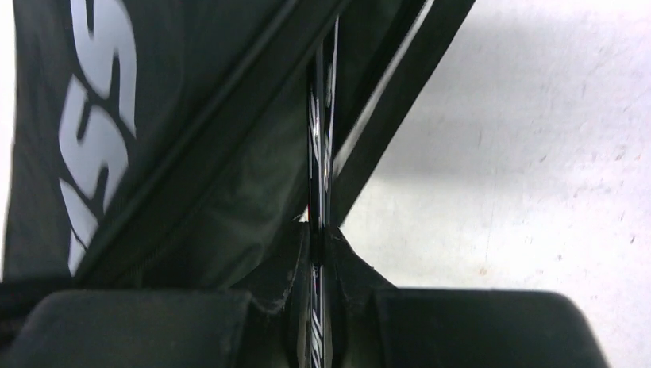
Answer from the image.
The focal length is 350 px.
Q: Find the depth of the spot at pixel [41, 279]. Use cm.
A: About 27 cm.
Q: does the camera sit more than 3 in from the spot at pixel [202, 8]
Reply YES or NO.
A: YES
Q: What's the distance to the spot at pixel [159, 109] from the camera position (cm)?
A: The spot at pixel [159, 109] sits about 20 cm away.
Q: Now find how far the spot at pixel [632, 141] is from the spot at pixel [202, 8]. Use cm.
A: Somewhere around 23 cm.
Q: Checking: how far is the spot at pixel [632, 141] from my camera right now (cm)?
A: 17 cm.
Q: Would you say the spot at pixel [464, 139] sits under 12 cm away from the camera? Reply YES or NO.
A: NO
